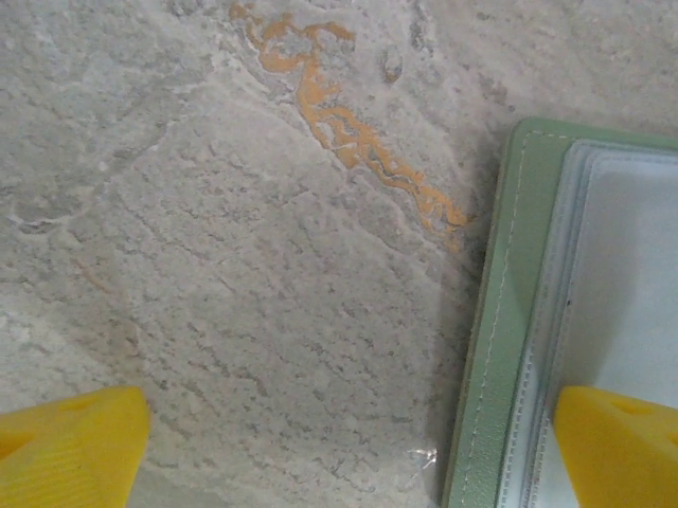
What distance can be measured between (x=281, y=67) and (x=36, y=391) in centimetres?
9.5

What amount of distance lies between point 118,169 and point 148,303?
31 mm

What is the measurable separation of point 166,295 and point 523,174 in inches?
3.35

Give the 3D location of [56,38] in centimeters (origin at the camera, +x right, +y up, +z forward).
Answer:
(-6.3, 4.7, 9.0)

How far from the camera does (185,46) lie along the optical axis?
0.09m

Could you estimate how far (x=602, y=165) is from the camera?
9.0 cm

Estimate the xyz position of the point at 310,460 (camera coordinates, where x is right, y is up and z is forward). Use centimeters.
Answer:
(-0.8, -5.1, 10.2)

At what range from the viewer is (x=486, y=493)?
0.10m

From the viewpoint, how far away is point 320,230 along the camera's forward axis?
0.315 feet

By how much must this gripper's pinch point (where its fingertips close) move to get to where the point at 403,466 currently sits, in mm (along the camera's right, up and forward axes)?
(13, -18, 10)

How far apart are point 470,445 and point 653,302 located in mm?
54

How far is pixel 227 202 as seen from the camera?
95 millimetres

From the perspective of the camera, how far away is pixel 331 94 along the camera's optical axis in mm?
93

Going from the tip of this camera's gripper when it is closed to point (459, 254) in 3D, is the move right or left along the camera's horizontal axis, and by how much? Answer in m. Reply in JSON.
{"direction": "right", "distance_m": 0.026}

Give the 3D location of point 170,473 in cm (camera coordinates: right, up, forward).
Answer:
(-4.3, -5.4, 10.1)

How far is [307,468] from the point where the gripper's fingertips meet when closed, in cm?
2.3

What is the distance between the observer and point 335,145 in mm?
94

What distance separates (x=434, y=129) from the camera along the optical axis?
94 millimetres

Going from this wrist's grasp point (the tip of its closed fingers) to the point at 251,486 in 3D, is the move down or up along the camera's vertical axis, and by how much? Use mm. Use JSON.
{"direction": "down", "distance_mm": 22}

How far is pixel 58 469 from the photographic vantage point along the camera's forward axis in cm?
6.7

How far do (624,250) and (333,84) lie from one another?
7.6 centimetres

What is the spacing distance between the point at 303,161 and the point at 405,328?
0.150 ft
